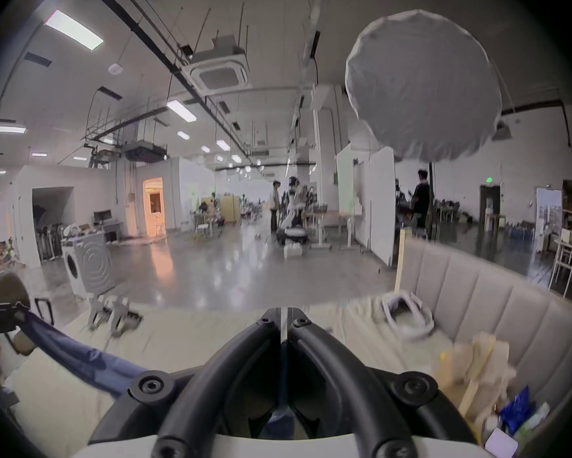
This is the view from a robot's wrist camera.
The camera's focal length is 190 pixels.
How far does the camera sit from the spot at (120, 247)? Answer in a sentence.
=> From the viewpoint of this photo, the spot at (120, 247) is 14.6 ft away.
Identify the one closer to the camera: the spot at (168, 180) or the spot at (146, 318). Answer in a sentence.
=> Depth-wise, of the spot at (168, 180) and the spot at (146, 318), the nearer is the spot at (146, 318).
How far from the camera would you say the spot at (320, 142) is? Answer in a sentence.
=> From where the picture was taken, the spot at (320, 142) is about 18.5 ft away.
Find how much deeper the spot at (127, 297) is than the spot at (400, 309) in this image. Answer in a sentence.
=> In this image, the spot at (127, 297) is behind the spot at (400, 309) by roughly 3.5 ft.
